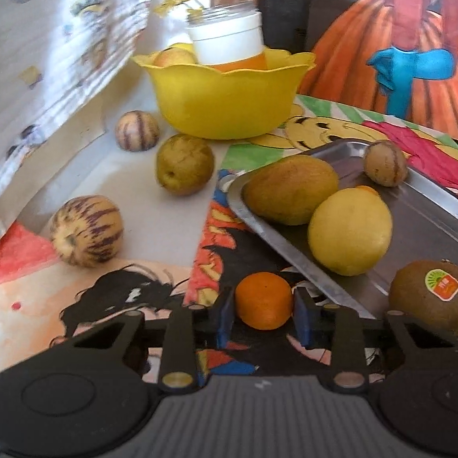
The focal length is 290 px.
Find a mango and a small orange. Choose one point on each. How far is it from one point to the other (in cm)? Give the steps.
Mango: pixel (290, 188), depth ≈ 20.2 cm
Small orange: pixel (264, 301), depth ≈ 15.0 cm
Difference in the image plane ≈ 6.7 cm
Depth difference = 20.2 − 15.0 = 5.2 cm
Total distance = √(difference in the image plane² + depth difference²) = √(6.7² + 5.2²) = 8.5 cm
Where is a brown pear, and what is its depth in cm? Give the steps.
Position in the image: (184, 165)
Edge pixels: (183, 196), (186, 135)
Size in pixels = √((186 − 183)² + (196 − 135)²) = 61 px
Real size ≈ 5.1 cm
Distance from the camera = focal length × real size ÷ size in pixels = 290 × 5.1 ÷ 61 = 24.2 cm
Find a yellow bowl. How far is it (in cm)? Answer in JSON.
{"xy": [225, 100], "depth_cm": 27.1}
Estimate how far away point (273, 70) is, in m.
0.250
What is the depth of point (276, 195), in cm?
20.6
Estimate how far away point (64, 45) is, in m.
0.156
